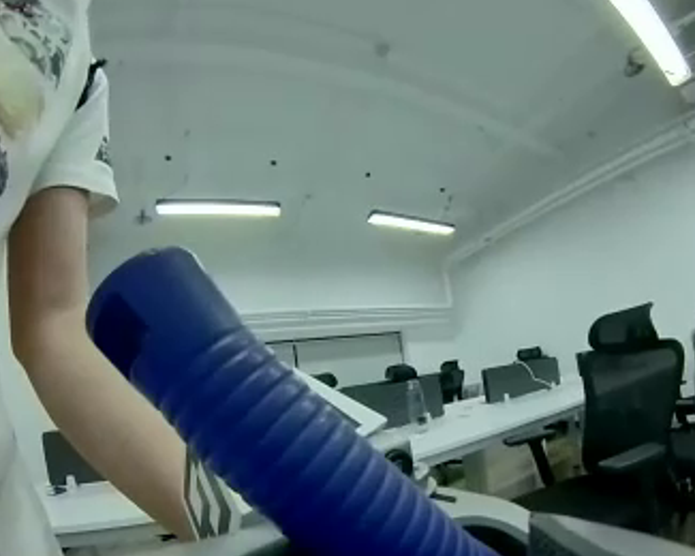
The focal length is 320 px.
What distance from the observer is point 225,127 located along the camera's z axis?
3.139 m

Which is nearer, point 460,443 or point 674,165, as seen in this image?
point 460,443

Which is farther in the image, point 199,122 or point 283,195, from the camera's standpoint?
point 283,195

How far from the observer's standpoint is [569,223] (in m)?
3.433

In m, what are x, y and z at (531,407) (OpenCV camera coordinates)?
(0.990, 0.678, 1.460)

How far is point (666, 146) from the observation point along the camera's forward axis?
2238 millimetres

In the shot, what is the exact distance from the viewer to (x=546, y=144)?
3.371 metres

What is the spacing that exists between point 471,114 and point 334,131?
1.366 meters

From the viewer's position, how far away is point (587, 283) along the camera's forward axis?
3.161 meters

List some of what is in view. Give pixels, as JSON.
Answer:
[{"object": "blue grip", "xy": [304, 443]}]

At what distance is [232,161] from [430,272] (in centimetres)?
341.0

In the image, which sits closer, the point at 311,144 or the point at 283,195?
the point at 311,144

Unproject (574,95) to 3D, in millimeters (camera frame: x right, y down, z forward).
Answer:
(2089, -1975, 2662)

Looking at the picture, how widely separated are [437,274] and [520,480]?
3764 mm

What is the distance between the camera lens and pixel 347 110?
3083 mm

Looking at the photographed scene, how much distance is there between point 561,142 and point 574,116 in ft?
1.413

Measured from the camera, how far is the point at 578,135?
3.142 m

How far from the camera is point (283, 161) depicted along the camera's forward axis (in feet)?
12.132
